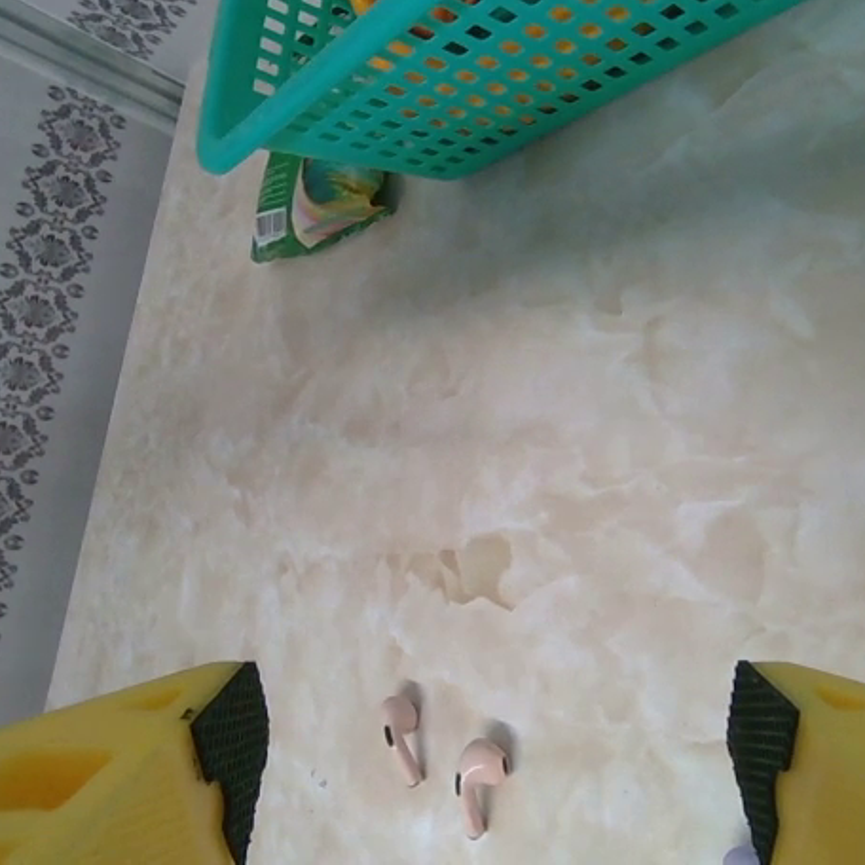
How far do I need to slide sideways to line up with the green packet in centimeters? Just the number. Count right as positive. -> -9.6
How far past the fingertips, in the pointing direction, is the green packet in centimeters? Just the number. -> 34.2
